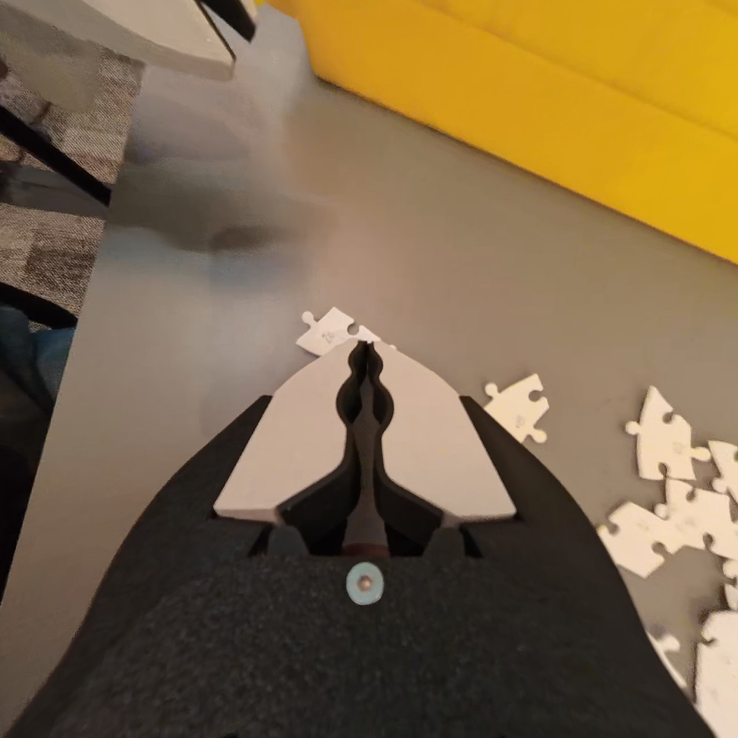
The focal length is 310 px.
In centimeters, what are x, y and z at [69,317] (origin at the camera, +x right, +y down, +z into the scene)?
(-41.6, -7.1, 43.0)

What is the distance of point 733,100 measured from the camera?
93 millimetres

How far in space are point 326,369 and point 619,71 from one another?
0.14m

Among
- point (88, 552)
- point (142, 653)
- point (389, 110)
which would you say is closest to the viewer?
point (142, 653)

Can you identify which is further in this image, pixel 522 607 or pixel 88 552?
pixel 88 552

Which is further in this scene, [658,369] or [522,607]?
[658,369]

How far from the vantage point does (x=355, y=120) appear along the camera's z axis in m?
0.16

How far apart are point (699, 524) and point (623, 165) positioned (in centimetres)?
15.8

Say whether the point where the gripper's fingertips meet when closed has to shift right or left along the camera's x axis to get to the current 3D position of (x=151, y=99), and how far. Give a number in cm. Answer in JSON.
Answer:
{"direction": "left", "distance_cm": 11.3}

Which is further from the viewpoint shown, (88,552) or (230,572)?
(88,552)

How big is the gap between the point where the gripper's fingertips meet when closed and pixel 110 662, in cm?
11.8

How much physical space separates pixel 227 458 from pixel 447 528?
0.05 meters

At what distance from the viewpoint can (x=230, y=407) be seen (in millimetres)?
147

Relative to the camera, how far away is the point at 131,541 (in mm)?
58

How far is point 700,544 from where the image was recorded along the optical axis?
0.14 metres

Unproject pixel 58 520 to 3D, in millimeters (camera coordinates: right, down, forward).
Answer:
(-142, 69, 142)

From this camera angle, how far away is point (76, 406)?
0.482 ft

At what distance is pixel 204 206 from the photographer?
0.513ft

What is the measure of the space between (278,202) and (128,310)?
0.299 feet

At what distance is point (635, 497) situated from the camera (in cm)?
14.0

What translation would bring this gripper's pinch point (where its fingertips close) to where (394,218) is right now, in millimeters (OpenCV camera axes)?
(13, -65, 12)

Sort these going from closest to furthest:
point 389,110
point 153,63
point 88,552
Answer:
1. point 153,63
2. point 88,552
3. point 389,110

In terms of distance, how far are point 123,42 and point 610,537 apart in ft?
0.79

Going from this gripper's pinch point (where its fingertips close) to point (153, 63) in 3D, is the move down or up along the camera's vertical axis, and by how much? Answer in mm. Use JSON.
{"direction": "up", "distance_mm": 73}

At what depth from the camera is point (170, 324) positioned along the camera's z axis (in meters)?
0.15

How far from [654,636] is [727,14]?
0.704 feet

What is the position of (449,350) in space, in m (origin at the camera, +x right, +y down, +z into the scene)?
(0.038, -0.009, 0.148)
